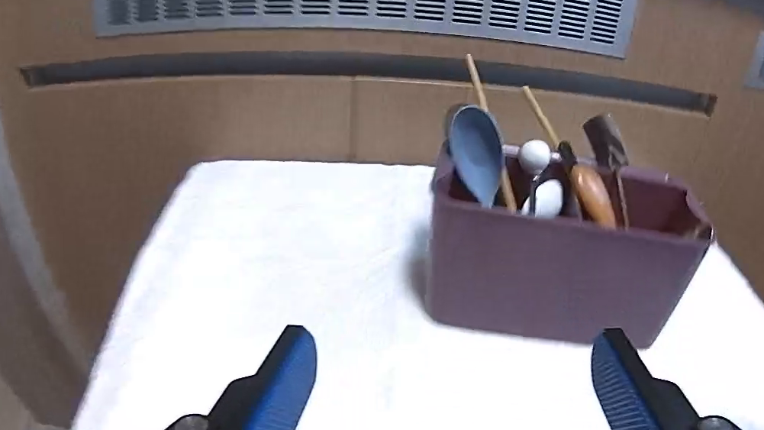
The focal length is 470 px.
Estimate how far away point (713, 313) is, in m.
0.360
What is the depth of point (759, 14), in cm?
46.0
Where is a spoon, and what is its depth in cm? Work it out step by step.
Pixel: (477, 149)
Edge pixels: (453, 159), (503, 153)
Apparent span = √((503 − 453)² + (159 − 153)²) = 50 px
Actual span ≈ 3.5 cm
Depth = focal length × actual span ÷ apparent span = 470 × 3.5 ÷ 50 = 32.9 cm
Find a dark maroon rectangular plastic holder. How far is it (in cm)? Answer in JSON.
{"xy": [562, 276], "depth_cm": 28.6}
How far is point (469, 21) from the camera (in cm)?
44.1
